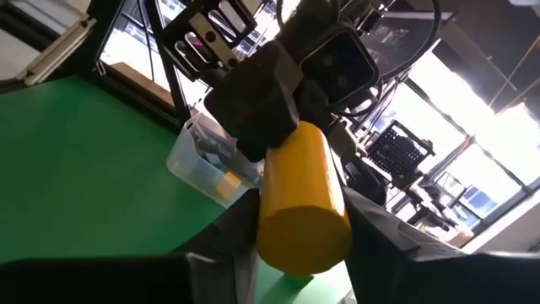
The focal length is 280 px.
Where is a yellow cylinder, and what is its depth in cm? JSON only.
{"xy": [305, 227], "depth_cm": 8.1}
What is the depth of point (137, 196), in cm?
37.7
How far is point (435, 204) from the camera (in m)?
3.191
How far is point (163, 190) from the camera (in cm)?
41.9
